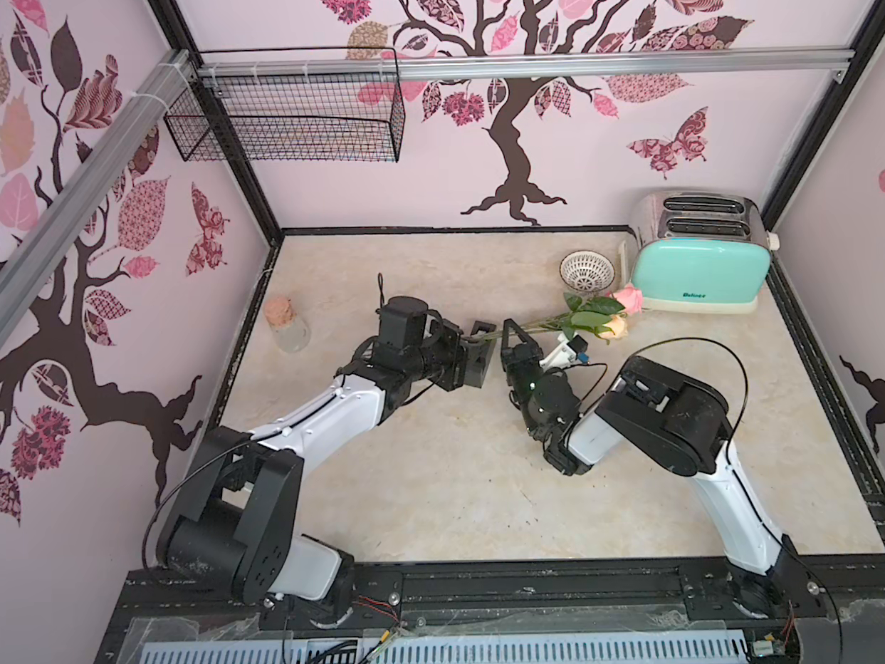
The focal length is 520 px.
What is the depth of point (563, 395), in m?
0.747
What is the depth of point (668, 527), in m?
0.822
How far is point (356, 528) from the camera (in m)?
0.820
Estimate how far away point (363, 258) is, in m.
1.199
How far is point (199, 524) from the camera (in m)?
0.446
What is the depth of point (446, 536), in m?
0.811
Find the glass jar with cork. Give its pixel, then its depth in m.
(292, 332), 0.984 m
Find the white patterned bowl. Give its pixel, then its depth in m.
(586, 269), 1.128 m
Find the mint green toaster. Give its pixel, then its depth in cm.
(685, 265), 101.6 cm
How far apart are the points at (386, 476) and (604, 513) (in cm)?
37.0
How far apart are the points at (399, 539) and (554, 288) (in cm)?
57.7
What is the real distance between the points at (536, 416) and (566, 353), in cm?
14.6
